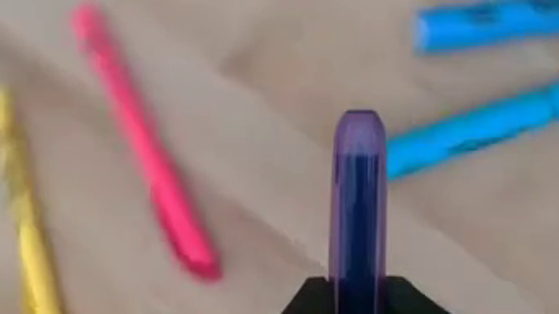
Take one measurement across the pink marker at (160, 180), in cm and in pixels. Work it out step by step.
Actual span ≈ 13.8 cm
Edge pixels: (78, 8), (207, 278)
Apparent span = √((207 − 78)² + (278 − 8)²) = 299 px
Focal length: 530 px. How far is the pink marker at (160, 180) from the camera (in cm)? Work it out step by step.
Distance from the camera = focal length × actual span ÷ apparent span = 530 × 13.8 ÷ 299 = 24.5 cm
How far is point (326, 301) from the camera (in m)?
0.093
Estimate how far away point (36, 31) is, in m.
0.242
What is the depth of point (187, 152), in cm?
24.9
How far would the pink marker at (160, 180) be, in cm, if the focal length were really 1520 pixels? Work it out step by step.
Distance from the camera = focal length × actual span ÷ apparent span = 1520 × 13.8 ÷ 299 = 70.2 cm
